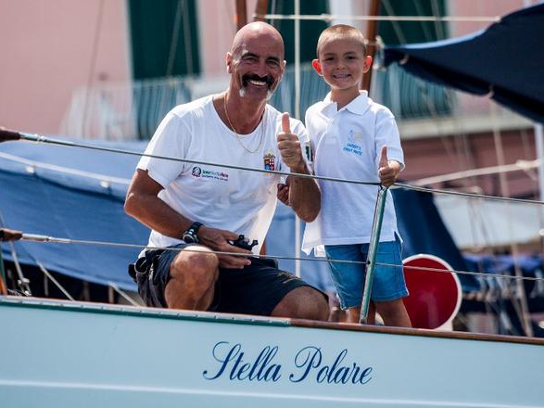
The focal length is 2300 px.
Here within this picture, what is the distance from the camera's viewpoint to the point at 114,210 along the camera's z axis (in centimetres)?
1400

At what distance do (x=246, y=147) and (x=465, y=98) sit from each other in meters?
18.8

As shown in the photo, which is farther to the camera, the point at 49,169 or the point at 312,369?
the point at 49,169

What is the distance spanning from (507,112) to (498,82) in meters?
12.1

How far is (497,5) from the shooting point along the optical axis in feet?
84.2

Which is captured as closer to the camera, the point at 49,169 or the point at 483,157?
the point at 49,169

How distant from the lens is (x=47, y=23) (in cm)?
2797

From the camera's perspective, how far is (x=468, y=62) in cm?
1368

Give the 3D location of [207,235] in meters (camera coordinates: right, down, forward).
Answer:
(-0.22, 0.11, 7.87)

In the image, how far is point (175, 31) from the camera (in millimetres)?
26802

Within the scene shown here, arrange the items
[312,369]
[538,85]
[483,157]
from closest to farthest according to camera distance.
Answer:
[312,369] → [538,85] → [483,157]

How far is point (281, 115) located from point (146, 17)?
18999mm

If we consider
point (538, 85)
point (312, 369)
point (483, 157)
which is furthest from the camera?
point (483, 157)

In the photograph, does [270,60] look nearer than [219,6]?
Yes

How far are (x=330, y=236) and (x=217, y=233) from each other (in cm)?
67

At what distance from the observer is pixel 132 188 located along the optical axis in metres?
8.00

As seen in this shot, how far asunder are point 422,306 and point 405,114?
56.4ft

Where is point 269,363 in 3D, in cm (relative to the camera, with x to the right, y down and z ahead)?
(-1, 52, 745)

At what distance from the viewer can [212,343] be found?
7290 mm

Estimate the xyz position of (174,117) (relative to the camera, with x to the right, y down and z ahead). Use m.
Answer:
(-0.34, -0.31, 8.11)

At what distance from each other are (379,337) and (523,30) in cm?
581

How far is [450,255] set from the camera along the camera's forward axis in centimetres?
1570

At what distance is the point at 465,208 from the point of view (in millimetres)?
20711
